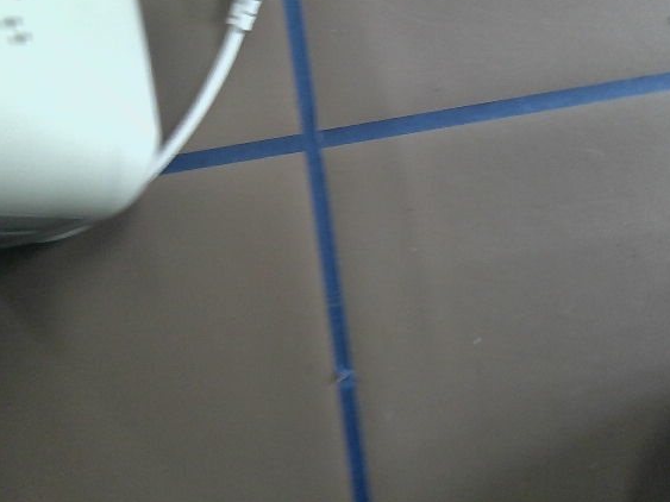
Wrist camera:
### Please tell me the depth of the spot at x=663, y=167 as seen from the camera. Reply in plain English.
Its depth is about 0.306 m.

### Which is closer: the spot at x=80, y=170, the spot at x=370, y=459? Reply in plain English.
The closer one is the spot at x=80, y=170.

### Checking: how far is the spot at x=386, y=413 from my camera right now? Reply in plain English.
The depth is 0.316 m.

